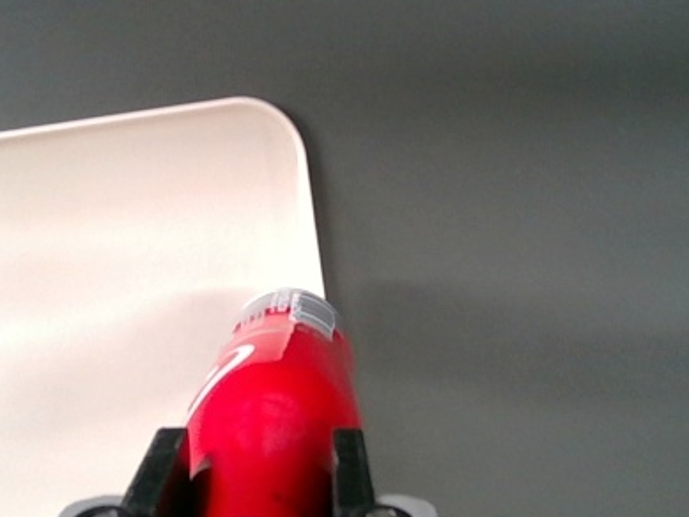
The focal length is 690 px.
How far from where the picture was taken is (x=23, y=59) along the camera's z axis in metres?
0.359

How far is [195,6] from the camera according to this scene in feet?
1.169

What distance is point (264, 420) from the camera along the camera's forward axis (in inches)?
5.76

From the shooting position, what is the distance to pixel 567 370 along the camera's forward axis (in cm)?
38.9

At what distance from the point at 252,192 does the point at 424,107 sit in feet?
0.338

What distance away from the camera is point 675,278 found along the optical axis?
0.383 meters

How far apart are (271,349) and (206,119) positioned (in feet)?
0.719

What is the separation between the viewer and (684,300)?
38.4cm

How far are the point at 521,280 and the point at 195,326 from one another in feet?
0.596

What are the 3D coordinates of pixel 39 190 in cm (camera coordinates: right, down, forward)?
(-17.0, -3.8, 36.8)

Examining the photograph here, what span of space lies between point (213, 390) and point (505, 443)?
0.884 ft

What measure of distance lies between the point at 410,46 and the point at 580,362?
0.196m

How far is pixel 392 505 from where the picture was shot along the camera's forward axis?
11.4 centimetres

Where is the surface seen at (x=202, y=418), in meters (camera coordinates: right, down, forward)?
(-0.032, 0.036, 0.155)

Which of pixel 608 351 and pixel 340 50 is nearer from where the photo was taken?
pixel 340 50

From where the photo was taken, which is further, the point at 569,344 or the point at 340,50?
the point at 569,344

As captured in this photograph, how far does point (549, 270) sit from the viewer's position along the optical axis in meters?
0.381

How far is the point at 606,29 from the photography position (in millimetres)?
362

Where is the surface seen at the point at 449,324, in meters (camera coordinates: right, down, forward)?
(0.057, 0.036, 0.384)

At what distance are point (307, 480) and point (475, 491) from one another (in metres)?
0.288
